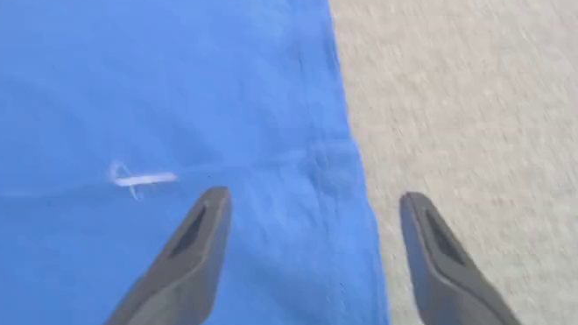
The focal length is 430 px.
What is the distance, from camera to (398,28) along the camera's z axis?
0.204 meters

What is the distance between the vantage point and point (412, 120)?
17.7 centimetres

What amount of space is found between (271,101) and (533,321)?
126 millimetres

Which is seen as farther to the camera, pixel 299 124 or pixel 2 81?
pixel 2 81

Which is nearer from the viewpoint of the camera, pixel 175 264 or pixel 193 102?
pixel 175 264

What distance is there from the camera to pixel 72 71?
0.693 ft

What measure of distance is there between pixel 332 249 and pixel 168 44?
131 mm

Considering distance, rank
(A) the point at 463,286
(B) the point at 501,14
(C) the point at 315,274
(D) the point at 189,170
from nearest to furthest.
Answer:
(A) the point at 463,286, (C) the point at 315,274, (D) the point at 189,170, (B) the point at 501,14

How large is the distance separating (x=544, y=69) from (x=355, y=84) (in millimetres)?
81

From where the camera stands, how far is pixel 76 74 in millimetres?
210

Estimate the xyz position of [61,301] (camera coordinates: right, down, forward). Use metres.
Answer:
(-0.084, 0.052, 0.159)

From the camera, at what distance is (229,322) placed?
5.69 inches

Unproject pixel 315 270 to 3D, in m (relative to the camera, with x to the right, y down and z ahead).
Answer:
(0.009, 0.037, 0.146)

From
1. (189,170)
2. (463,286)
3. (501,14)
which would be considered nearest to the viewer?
(463,286)

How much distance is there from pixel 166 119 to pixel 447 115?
0.119m

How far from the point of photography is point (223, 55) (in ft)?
0.668

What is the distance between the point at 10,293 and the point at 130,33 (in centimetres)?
13.0

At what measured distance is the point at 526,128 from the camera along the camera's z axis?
0.554 feet

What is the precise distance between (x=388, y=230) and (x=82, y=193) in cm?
12.4

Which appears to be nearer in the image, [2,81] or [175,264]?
[175,264]

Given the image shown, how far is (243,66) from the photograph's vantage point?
199 millimetres

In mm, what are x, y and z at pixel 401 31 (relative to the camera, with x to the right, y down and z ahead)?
(53, -62, 203)

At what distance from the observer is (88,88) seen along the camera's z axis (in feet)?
0.670
